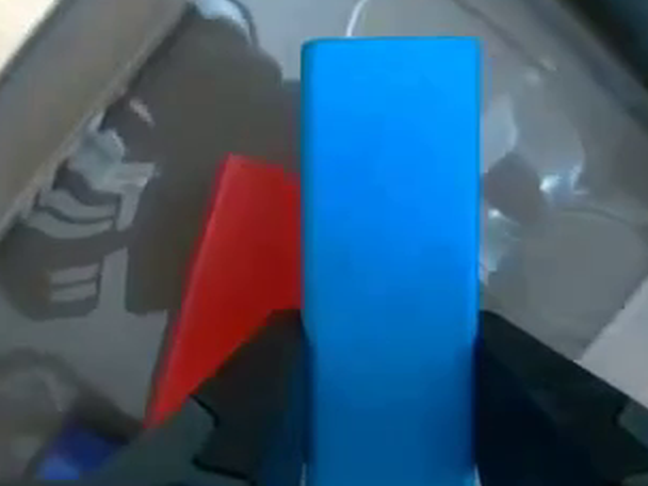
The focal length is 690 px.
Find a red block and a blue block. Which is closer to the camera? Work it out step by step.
Red block: pixel (244, 286), depth ~ 12.0 cm
Blue block: pixel (391, 88), depth ~ 8.8 cm
Compare the depths: 8.8 < 12.0
Closer: blue block
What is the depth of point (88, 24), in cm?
13.6
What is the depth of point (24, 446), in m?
0.15
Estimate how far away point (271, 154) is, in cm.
14.5
